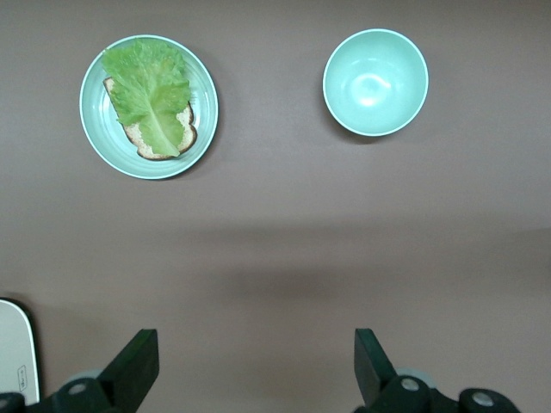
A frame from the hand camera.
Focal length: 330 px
the green plate at (106, 135) side relative to gripper (left/right) - Left.
the green plate at (106, 135) ahead of fingertips along the tool axis - 33.7 cm.
Up or down in image to aim the jaws at the green plate at (106, 135) - Up.
